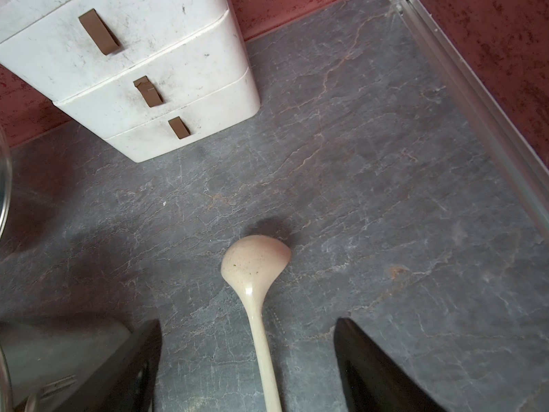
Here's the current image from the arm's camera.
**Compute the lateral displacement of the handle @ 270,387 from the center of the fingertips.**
Right 26 millimetres

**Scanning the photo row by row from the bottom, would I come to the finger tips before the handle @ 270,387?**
No

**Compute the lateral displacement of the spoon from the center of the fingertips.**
Right 12 millimetres

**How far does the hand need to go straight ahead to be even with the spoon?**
About 142 millimetres

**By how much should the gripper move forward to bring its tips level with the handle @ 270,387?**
About 76 millimetres

